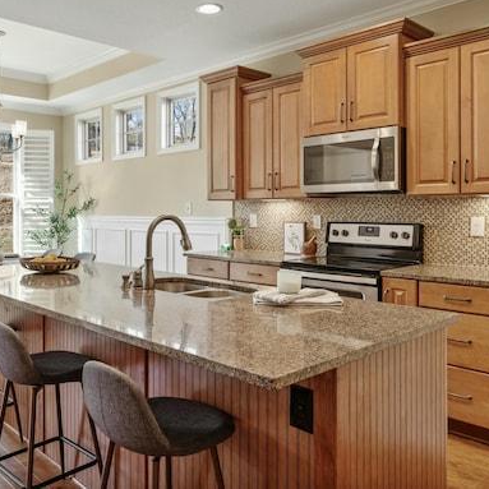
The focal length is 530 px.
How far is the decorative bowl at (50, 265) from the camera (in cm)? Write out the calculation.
Opposite edges: (20, 265), (79, 264)
True size ~ 35.7 cm
Size in the image = sqrt((79 - 20)**2 + (265 - 264)**2) = 59 px
Distance = focal length * true size / size in the image = 530 * 35.7 / 59 = 320.7 cm
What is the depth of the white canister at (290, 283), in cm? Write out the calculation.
Opposite edges: (289, 269), (289, 294)
True size ~ 10.0 cm
Size in the image = 294 - 269 = 25 px
Distance = focal length * true size / size in the image = 530 * 10.0 / 25 = 212.0 cm
